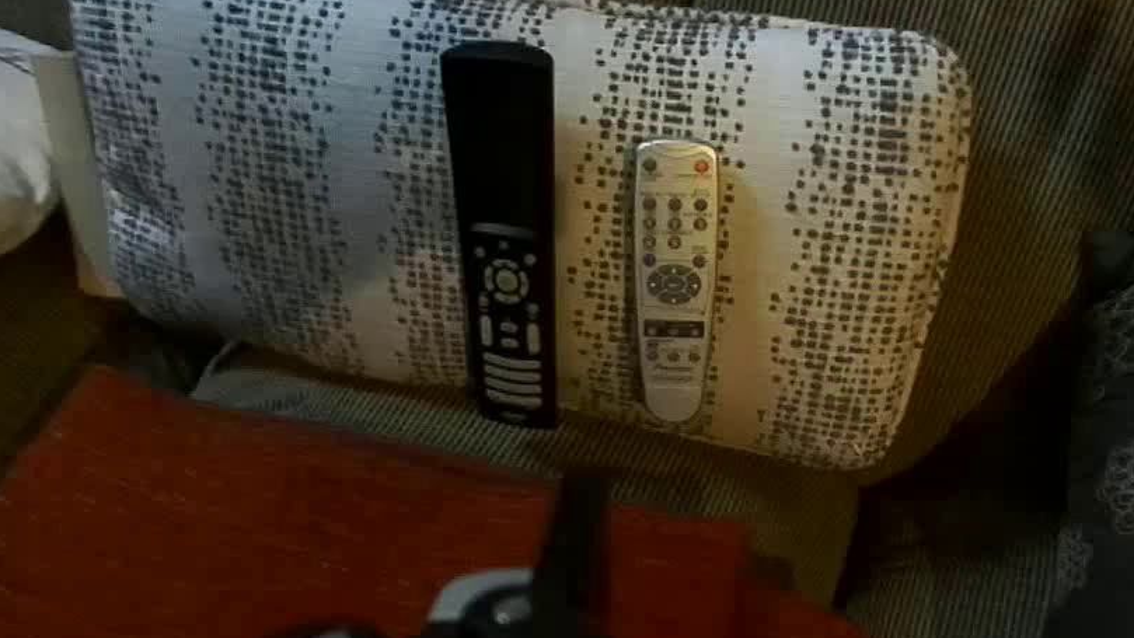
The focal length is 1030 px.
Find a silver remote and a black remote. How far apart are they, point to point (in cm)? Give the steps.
Silver remote: pixel (676, 279), depth ~ 57.9 cm
Black remote: pixel (503, 251), depth ~ 58.0 cm
Gap across the image ~ 9.9 cm
Depth gap = 58.0 - 57.9 = 0.1 cm
Distance = sqrt(gap across the image**2 + depth gap**2) = sqrt(9.9**2 + 0.1**2) = 9.9 cm
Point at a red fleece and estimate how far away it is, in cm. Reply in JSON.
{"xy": [215, 588], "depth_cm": 55.5}
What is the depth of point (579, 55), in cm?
57.4
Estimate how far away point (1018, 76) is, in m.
0.663
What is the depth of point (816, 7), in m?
0.668
